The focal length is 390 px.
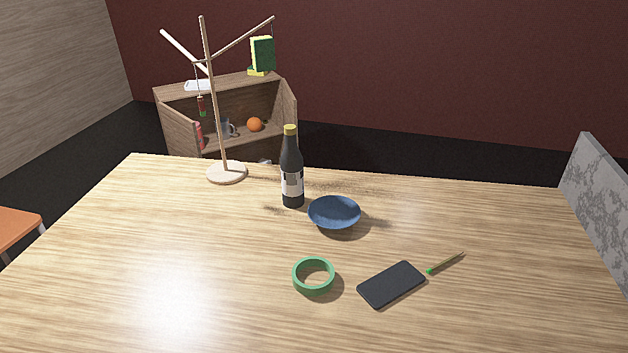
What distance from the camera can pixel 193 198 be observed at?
1.093 meters

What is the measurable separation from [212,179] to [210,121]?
0.971 meters

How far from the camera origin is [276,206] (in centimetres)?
106.0

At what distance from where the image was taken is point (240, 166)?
120.4 cm

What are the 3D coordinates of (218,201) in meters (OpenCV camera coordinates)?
(-0.265, 0.069, 1.081)

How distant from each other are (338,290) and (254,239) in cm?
25.0

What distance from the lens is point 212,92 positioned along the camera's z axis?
1042 millimetres

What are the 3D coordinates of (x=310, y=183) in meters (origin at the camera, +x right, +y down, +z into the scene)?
(-0.011, 0.020, 1.149)

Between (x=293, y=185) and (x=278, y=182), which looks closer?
(x=293, y=185)

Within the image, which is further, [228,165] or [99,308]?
[228,165]

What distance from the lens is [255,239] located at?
95.3 centimetres

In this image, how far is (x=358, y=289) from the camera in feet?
2.664

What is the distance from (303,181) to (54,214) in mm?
2187

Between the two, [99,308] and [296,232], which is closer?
[99,308]

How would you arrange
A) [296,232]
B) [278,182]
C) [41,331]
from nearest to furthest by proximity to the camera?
[41,331] < [296,232] < [278,182]

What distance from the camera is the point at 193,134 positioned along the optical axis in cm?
154.3

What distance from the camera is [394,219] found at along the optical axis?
1009 millimetres

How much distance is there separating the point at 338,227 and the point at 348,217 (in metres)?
0.046

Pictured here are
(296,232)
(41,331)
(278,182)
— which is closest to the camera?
(41,331)

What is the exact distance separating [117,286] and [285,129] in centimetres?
50.6

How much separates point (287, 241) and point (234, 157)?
1.353m

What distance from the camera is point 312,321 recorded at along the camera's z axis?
2.488ft

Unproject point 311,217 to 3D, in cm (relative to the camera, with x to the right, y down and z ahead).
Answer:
(-0.6, 10.4, 98.9)
